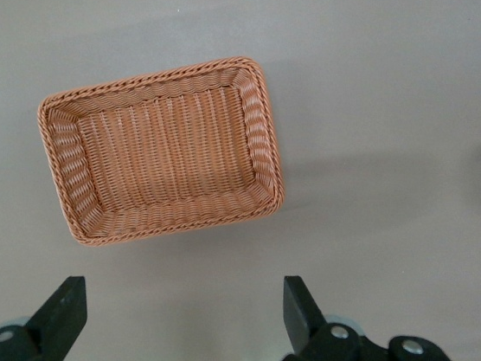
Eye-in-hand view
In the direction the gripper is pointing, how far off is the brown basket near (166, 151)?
39.8cm
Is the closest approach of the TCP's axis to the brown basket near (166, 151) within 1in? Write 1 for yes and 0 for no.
0
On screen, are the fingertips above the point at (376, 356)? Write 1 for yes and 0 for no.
1
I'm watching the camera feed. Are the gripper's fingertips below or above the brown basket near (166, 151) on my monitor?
below
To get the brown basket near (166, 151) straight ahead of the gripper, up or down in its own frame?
up
